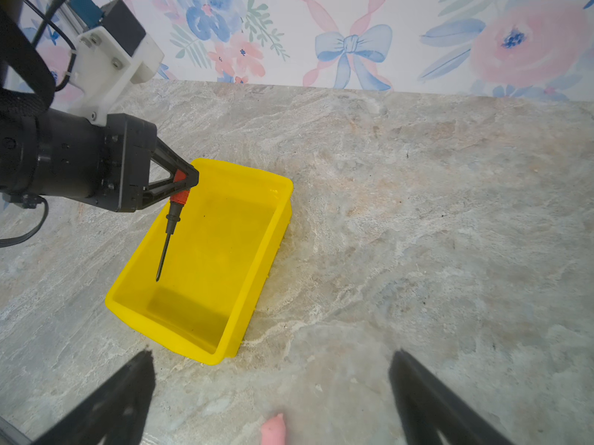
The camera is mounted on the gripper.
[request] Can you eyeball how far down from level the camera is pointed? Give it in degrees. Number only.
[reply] 61
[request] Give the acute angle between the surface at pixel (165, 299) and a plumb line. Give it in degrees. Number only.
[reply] 87
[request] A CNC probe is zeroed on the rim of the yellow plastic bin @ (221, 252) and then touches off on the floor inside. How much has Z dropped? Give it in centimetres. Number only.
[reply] 7.1
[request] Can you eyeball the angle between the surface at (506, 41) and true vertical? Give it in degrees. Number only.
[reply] 4
